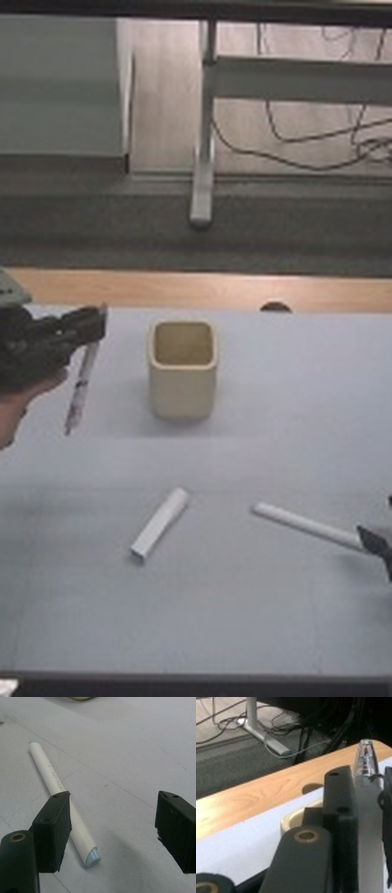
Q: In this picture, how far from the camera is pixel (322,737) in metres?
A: 2.00 metres
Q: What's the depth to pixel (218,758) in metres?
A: 1.73 metres
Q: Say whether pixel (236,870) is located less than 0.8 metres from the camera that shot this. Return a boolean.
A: true
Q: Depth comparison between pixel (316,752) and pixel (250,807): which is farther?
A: pixel (316,752)
